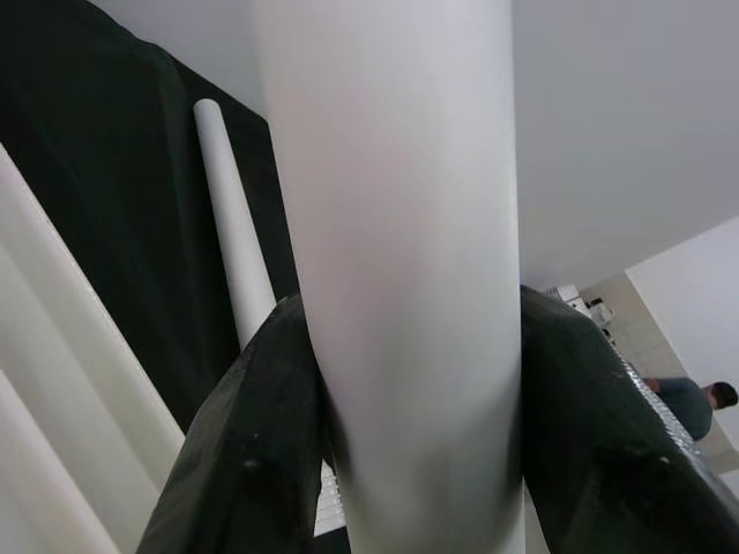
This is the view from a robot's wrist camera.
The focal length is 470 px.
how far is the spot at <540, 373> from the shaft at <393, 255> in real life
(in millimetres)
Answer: 28 mm
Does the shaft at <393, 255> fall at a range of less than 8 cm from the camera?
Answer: Yes
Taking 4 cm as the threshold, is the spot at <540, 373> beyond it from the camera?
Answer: Yes
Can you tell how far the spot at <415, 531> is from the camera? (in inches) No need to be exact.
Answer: 3 in
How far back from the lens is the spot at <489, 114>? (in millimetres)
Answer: 62 mm
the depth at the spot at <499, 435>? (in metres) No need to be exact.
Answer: 0.07 m
